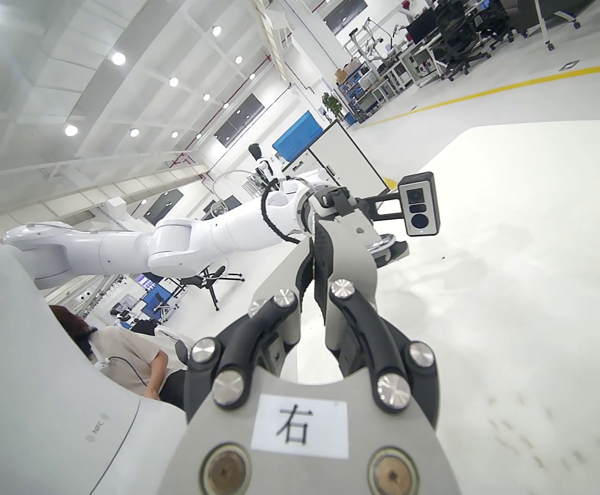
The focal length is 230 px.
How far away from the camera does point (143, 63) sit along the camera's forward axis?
3128 millimetres

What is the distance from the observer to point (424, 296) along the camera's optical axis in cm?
29.7

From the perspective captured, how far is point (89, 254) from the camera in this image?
428mm

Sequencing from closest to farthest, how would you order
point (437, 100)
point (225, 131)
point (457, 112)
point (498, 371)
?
point (498, 371) → point (457, 112) → point (437, 100) → point (225, 131)

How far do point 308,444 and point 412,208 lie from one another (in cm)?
23.5

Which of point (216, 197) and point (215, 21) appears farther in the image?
point (216, 197)

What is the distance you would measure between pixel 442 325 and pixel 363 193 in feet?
7.586

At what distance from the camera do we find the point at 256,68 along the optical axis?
18.132 feet

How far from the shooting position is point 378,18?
493.9 cm

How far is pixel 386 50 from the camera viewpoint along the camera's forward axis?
4.799 meters

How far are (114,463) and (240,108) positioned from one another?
6704 millimetres

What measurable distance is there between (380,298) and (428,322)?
92mm

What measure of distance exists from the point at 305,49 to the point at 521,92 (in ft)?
13.999

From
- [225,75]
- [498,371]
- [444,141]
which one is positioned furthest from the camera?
[225,75]

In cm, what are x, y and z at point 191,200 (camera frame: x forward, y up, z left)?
(576.3, 98.1, 288.4)

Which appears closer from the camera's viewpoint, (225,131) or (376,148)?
(376,148)

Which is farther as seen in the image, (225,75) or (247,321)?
(225,75)

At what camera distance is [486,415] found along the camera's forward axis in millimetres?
169

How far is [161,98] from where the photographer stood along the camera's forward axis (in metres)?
4.039

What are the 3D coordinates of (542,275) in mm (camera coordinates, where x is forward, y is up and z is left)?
(207, -36, -233)

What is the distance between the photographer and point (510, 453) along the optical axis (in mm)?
141

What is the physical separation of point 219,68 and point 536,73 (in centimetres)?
534.1

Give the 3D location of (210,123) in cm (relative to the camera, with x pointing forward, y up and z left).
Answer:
(572.4, 300.4, 239.3)
